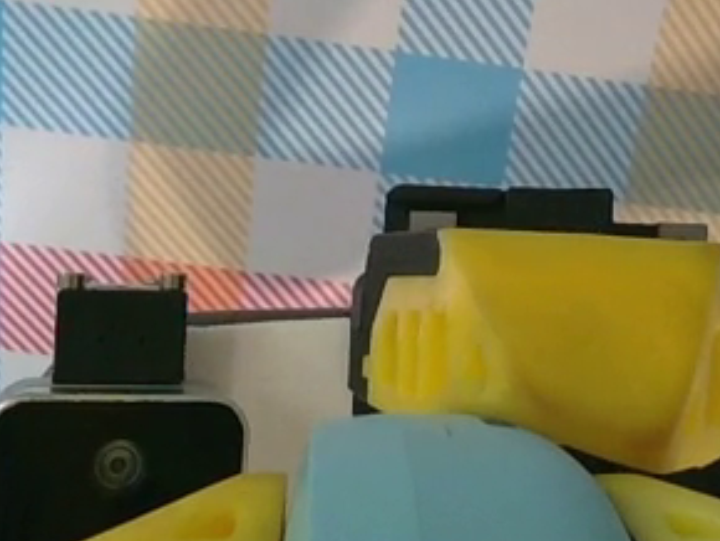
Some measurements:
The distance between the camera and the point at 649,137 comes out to 66.6 centimetres.
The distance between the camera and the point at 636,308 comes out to 10.2 centimetres.
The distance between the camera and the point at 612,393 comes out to 9.7 centimetres.
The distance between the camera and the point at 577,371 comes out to 9.9 centimetres.
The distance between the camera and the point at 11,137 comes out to 68.8 centimetres.
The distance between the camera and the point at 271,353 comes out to 18.9 centimetres.
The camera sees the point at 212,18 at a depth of 64.7 centimetres.
